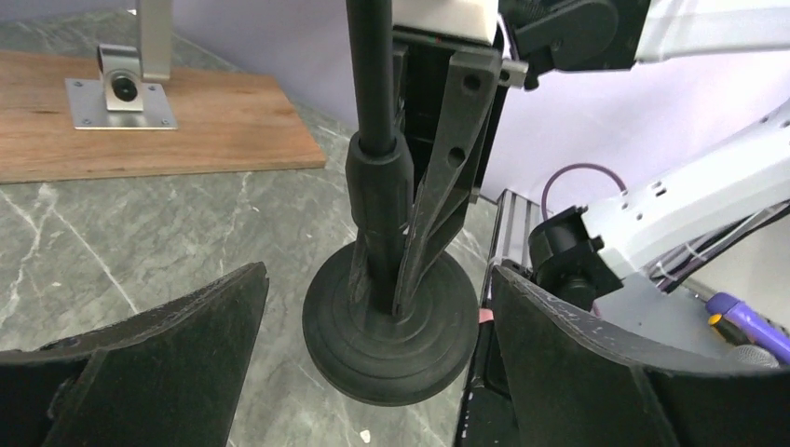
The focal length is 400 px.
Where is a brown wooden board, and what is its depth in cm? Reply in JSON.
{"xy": [242, 132], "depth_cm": 51.9}
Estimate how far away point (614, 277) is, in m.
0.364
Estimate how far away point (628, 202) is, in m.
0.356
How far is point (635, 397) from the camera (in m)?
0.059
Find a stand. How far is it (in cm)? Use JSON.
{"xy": [407, 323], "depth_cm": 23.0}
